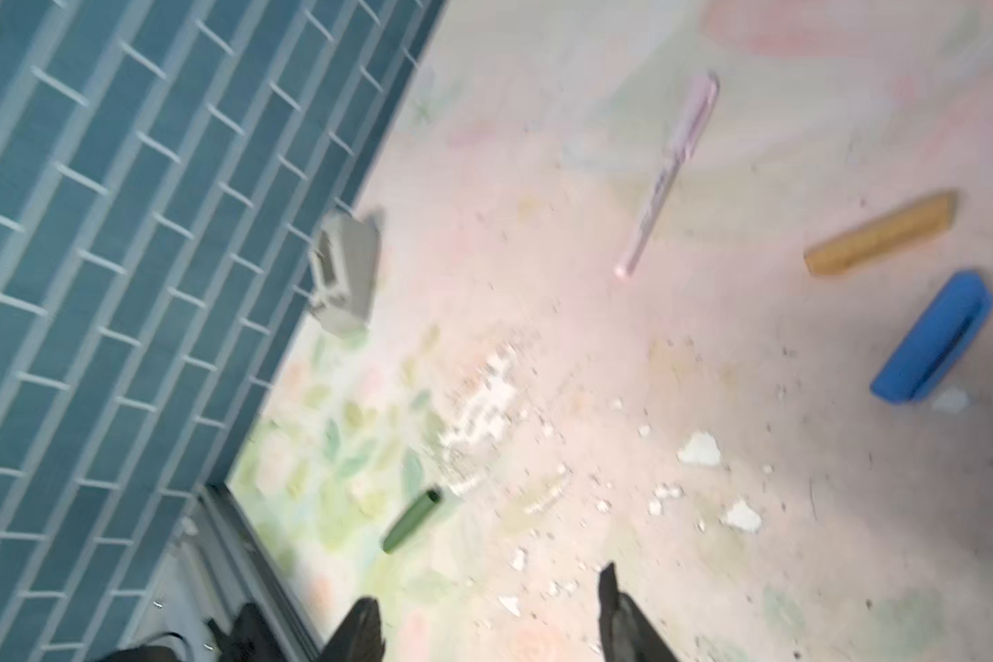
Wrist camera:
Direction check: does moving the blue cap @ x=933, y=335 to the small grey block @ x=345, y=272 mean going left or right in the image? Left.
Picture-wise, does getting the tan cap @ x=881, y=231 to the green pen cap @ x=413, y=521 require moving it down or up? Down.
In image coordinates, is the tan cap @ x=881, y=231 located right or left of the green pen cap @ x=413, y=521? Right.
